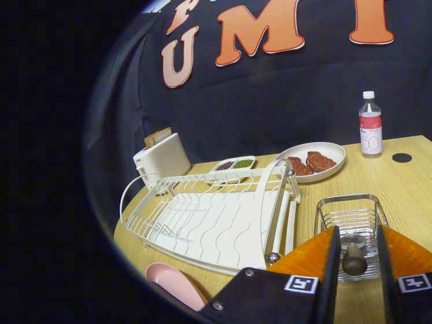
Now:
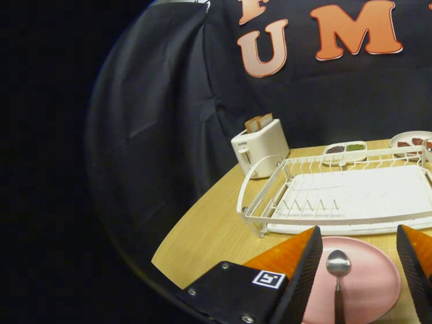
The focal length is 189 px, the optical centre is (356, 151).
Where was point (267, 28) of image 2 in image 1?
[182, 37]
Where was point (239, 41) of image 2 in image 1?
[163, 51]
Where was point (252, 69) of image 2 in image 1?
[168, 80]
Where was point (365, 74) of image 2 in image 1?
[265, 77]
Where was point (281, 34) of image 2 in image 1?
[191, 42]
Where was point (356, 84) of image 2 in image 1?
[252, 89]
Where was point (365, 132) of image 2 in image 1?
[267, 144]
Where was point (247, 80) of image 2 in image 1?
[168, 90]
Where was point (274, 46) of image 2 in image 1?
[185, 55]
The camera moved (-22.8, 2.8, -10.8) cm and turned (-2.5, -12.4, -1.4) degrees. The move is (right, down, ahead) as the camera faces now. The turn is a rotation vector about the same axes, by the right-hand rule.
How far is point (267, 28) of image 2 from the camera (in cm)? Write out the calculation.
Match in image 1: (182, 37)
Lens distortion: too large to triangulate
Estimated depth ≈ 60.1 cm
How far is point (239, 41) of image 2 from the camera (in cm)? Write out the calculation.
Match in image 1: (163, 51)
Lens distortion: too large to triangulate
Estimated depth ≈ 63.0 cm
